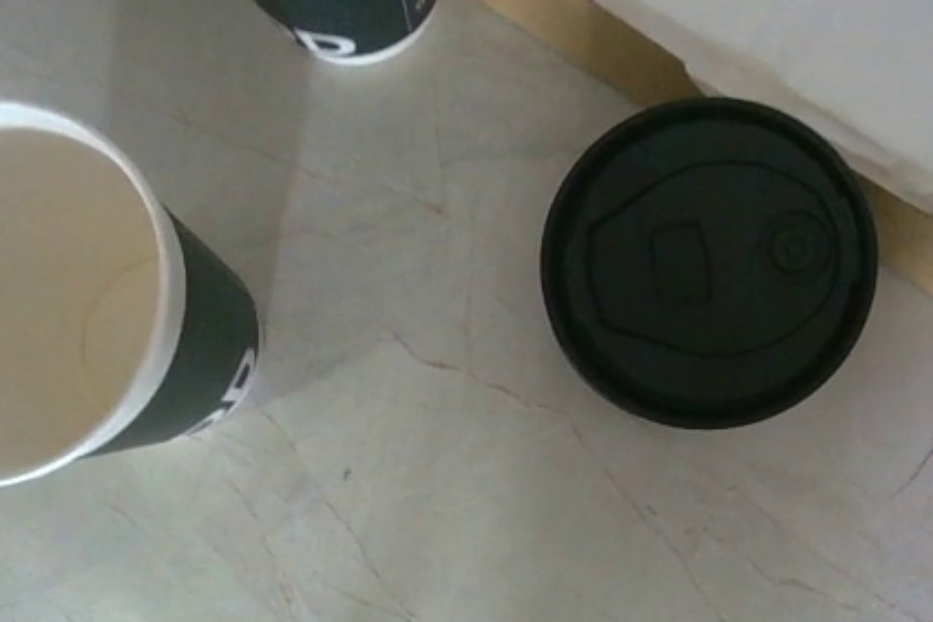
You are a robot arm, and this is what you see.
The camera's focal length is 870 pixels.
What gripper opening do I need for the black lid located at (710, 260)? Report lengths in cm.
8.6 cm.
which of the black lid located at (710, 260) and the cup located at (32, 322) does the camera see from farther away
The cup.
How far back from the lens is the cardboard tray located at (931, 251)? Report lengths in cm.
26.5 cm.
